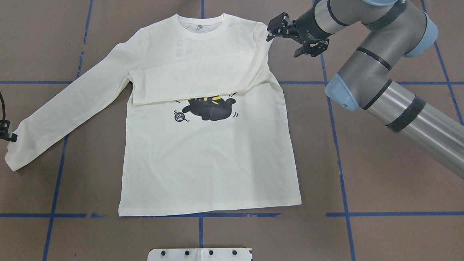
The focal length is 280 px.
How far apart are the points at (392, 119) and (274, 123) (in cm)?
35.6
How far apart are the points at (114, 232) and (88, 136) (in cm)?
28.3
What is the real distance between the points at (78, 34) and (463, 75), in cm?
129.1
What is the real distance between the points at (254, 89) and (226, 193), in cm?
33.6
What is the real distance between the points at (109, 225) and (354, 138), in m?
0.737
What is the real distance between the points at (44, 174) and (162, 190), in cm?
34.0
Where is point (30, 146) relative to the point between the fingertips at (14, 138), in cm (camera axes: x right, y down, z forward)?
1.4, 2.8, 4.7
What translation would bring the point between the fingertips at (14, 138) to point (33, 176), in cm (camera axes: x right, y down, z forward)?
3.9, 10.9, 2.1
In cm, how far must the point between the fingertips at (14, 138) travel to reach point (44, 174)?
12.6
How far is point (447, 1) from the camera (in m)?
1.026
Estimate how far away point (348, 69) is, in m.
0.551
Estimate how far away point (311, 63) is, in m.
0.933
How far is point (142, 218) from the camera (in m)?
0.756
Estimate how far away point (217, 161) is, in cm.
80.6
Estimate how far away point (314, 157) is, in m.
0.820
